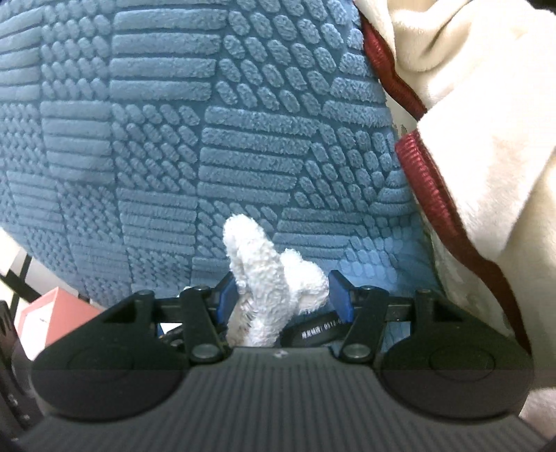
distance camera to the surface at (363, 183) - 16.9 cm
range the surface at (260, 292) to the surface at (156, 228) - 11.9 cm
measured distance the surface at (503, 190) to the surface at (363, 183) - 10.8 cm
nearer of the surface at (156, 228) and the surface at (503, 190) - the surface at (503, 190)
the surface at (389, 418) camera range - 3.3 cm
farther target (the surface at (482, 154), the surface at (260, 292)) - the surface at (260, 292)
